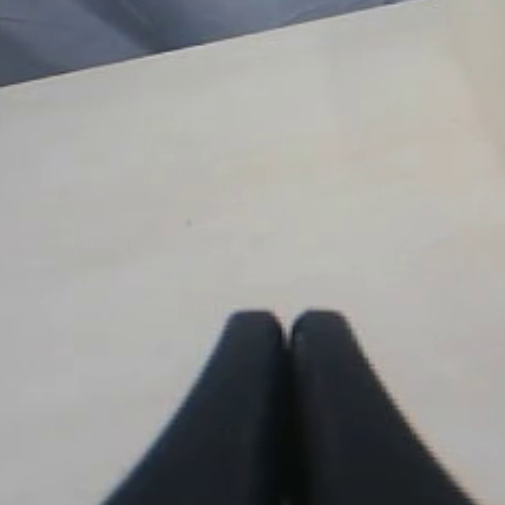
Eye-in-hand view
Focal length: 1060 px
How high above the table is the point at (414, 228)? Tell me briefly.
Its height is 0.0 inches.
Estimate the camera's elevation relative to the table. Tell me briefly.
The camera is at 11.1 inches.
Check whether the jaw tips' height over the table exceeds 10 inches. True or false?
false
